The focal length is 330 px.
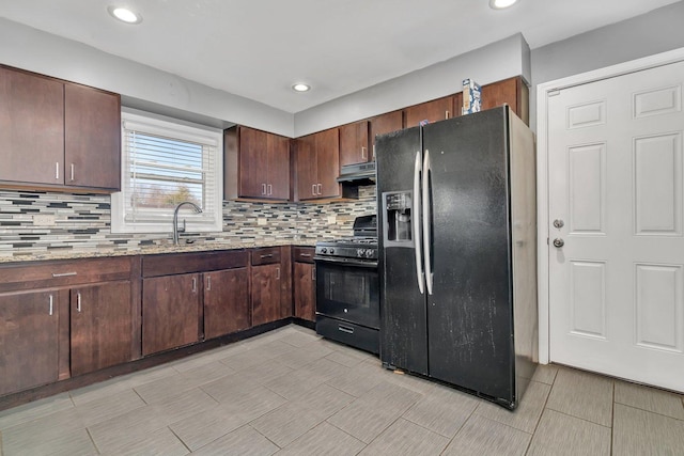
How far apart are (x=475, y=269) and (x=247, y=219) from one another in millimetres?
2724

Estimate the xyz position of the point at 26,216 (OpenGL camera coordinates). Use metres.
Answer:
(-2.37, 0.09, -2.51)

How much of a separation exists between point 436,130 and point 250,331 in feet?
8.24

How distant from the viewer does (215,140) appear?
12.1 ft

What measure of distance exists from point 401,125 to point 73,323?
2.96 metres

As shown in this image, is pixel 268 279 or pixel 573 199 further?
pixel 268 279

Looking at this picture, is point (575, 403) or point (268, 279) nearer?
point (575, 403)

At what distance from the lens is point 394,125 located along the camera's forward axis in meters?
3.16

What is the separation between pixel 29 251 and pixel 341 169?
2.69 metres

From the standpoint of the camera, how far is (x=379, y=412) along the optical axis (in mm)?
1947

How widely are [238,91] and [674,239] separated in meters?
3.73

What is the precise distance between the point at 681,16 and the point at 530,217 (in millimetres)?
1488

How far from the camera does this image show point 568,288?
2.49 metres

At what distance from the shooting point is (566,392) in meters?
2.13

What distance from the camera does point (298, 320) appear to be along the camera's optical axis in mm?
3670

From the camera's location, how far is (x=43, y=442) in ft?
5.60

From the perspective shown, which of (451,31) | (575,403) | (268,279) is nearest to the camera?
(575,403)

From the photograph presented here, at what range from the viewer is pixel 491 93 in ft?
8.45

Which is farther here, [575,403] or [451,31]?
[451,31]

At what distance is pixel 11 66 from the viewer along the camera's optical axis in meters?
2.23

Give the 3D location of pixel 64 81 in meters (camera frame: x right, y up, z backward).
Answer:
(-2.02, 1.07, -2.44)

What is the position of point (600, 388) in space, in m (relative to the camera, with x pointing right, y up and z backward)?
(1.68, -1.05, -2.18)

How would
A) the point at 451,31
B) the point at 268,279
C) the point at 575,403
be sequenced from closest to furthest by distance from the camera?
the point at 575,403 → the point at 451,31 → the point at 268,279
